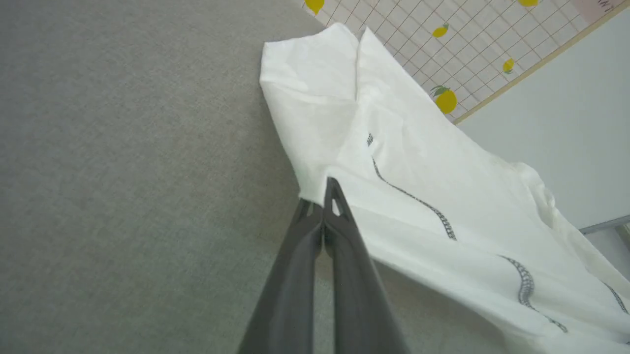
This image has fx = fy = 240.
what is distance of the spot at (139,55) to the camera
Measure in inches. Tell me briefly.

Looking through the camera, the spot at (139,55) is about 7.4 inches away.

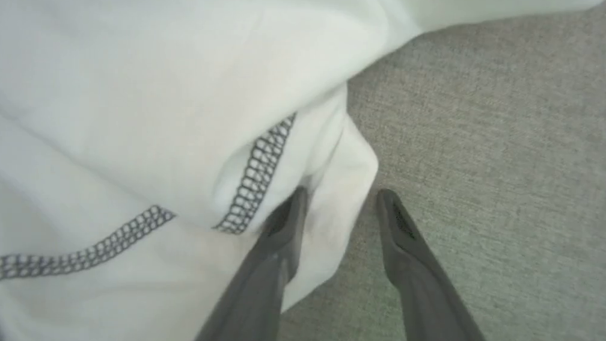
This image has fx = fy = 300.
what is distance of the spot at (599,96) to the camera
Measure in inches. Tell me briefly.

Looking through the camera, the spot at (599,96) is about 3.9 inches away.

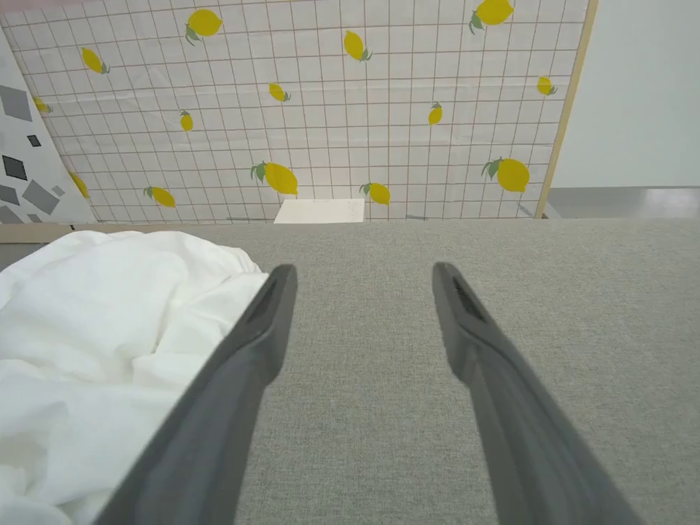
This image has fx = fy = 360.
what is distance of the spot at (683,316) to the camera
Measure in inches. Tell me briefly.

Looking through the camera, the spot at (683,316) is about 11.1 inches away.

